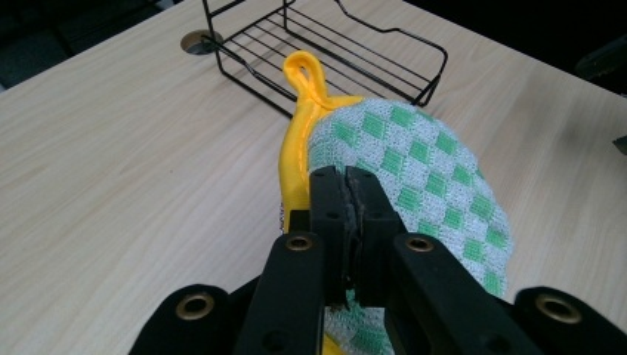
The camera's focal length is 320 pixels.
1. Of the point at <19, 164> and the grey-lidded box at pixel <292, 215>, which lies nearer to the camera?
I can't spot any grey-lidded box.
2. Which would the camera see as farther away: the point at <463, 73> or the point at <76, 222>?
the point at <463, 73>
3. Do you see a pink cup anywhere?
no
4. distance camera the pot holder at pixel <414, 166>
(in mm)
148 mm
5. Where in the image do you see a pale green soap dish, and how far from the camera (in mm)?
I can't answer that: there isn't a pale green soap dish in the photo.
